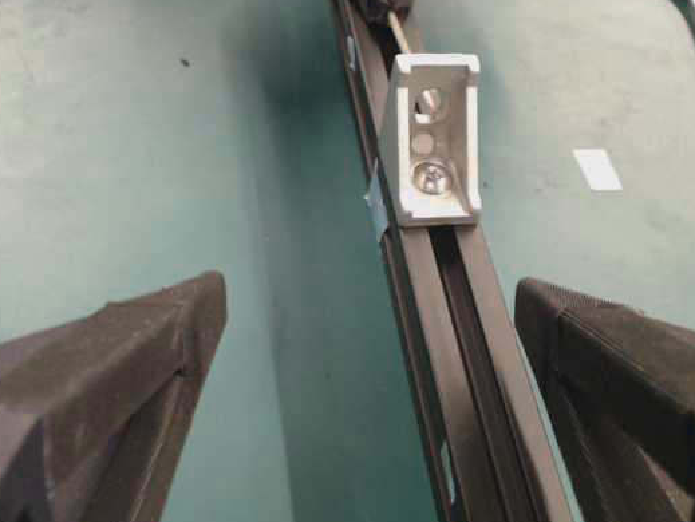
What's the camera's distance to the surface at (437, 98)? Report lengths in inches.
Estimated at 7.7 inches.

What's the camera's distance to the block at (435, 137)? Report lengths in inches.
Estimated at 7.9 inches.

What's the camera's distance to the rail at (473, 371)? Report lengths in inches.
Estimated at 6.8 inches.

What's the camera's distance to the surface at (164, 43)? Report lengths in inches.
Estimated at 11.1 inches.

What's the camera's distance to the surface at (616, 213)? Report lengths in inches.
Estimated at 10.0 inches.

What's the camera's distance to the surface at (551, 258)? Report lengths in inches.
Estimated at 9.4 inches.

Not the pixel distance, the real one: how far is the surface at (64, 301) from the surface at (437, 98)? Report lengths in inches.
It comes to 4.1 inches.

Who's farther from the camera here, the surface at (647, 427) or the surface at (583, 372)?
The surface at (583, 372), by depth.

